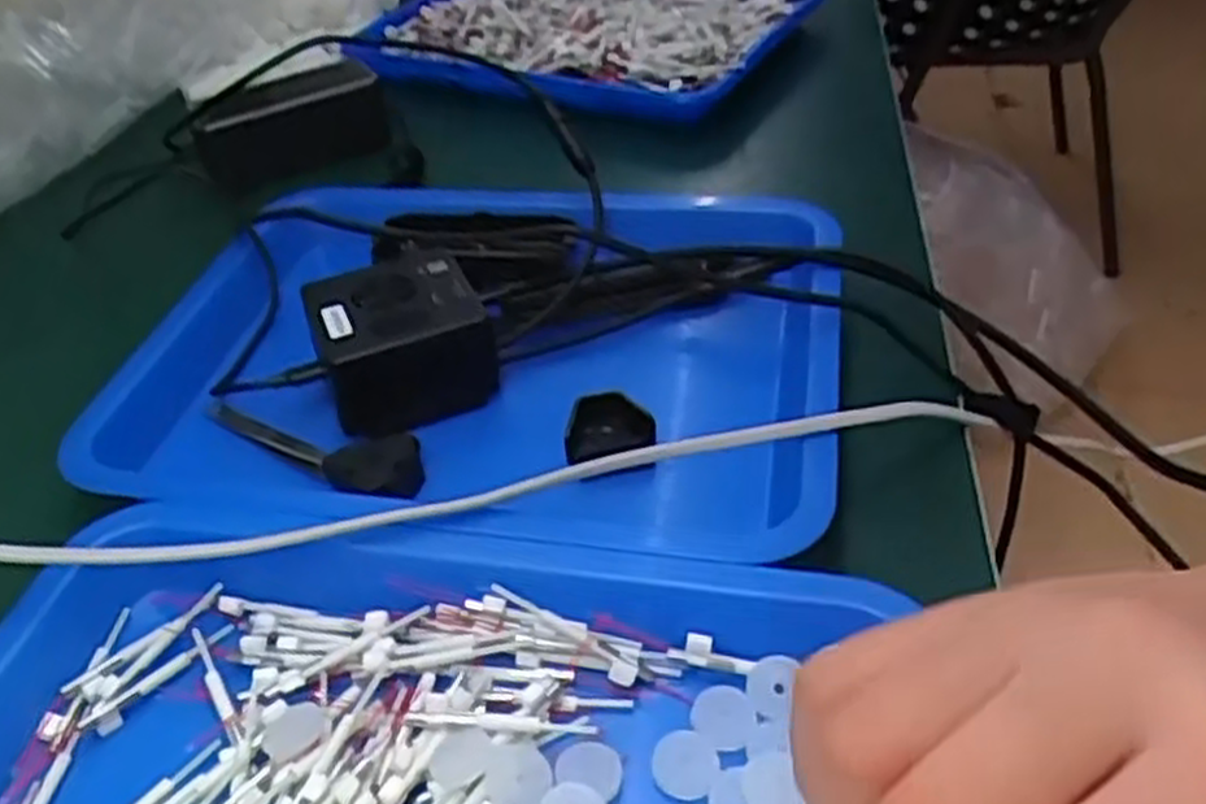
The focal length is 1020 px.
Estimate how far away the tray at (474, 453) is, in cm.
48.4
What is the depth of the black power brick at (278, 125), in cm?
66.0
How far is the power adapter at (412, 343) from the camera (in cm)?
48.1
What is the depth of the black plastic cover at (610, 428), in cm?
44.9
